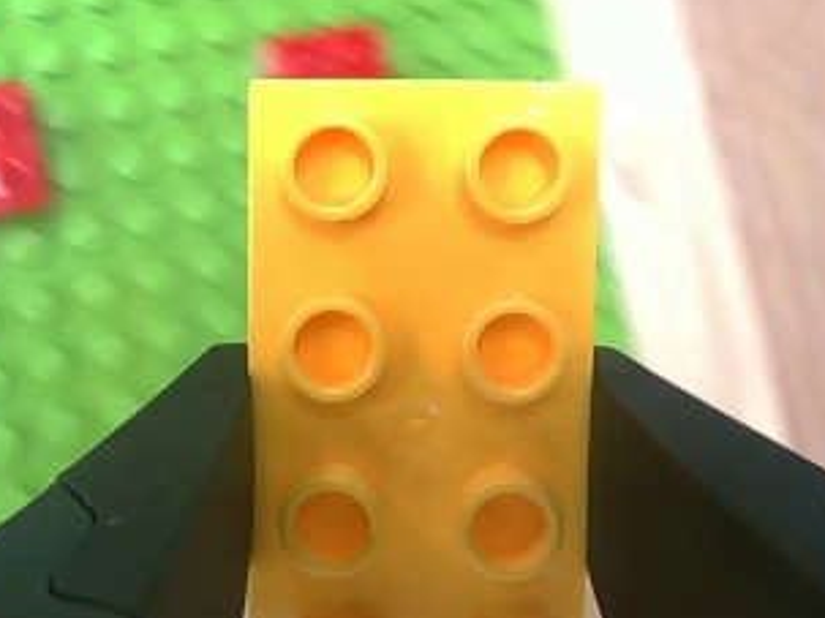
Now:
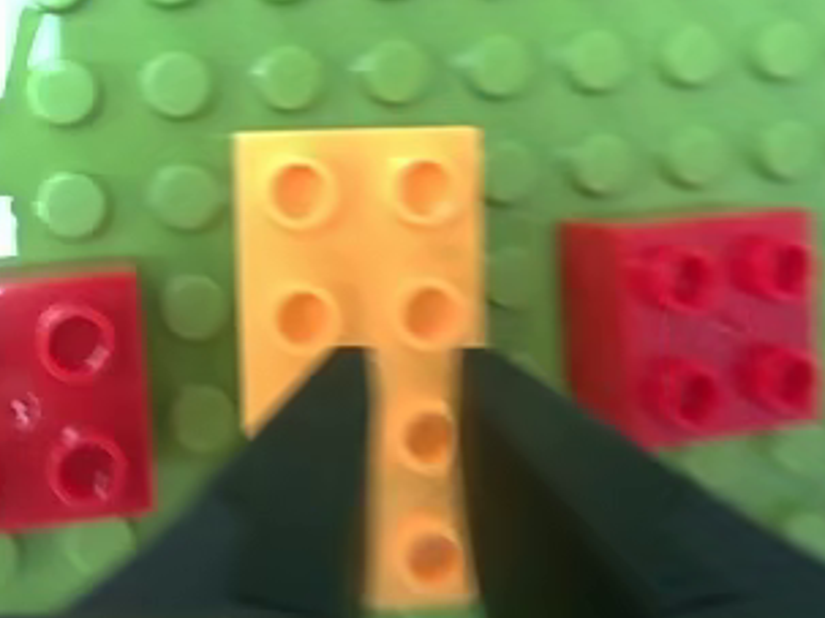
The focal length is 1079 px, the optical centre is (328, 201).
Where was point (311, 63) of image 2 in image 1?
out of view
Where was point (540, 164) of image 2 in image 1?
[244, 27]
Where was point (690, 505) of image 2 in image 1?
on the gripper
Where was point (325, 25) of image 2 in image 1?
out of view
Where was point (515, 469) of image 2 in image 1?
on the gripper
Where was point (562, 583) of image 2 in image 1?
on the gripper
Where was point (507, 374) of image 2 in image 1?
on the gripper
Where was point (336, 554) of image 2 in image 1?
on the gripper
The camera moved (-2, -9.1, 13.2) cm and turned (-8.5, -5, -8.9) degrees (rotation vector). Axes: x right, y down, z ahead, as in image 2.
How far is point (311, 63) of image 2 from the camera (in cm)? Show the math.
Match in image 1: out of view, so can't triangulate
Estimated depth ≈ 16.1 cm
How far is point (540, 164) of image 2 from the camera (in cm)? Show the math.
Match in image 1: (244, 27)
Lens distortion: small
Corrected for the turn = (244, 27) rotated by (8.5, 5, 8.9) degrees = (378, -146)
Parallax in y = -146 - 164 = -310 px
Pixels from centre = -146 - 201 = -347 px
Depth = (focal length · move down - pixels from centre · move ahead) / parallax = (1079 · (-9.1) - (-347) · 13.2) / (-310) = (-9818.9 - (-4580.4)) / (-310) = -5238.5 / (-310) = 16.9 cm
